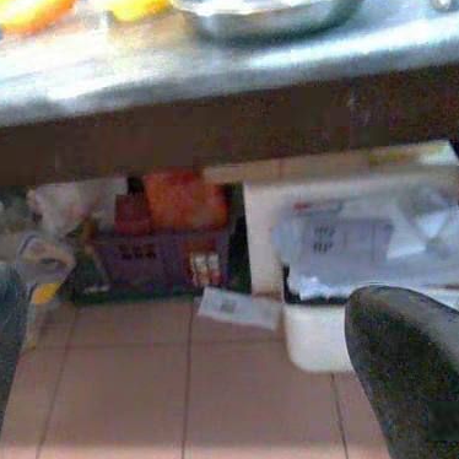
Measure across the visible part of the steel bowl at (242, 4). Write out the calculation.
Physical span: about 13.0 cm
Opposite edges: (172, 4), (360, 4)
Span in pixels = 360 - 172 = 188 px
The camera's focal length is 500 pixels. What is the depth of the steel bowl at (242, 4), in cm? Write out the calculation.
Distance from the camera = focal length * physical span / span in pixels = 500 * 13.0 / 188 = 34.6 cm
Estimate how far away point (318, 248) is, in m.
0.823
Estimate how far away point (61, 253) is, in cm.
103.1
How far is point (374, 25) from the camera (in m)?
0.337
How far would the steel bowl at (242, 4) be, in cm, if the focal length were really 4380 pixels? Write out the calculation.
Distance from the camera = focal length * physical span / span in pixels = 4380 * 13.0 / 188 = 302.9 cm
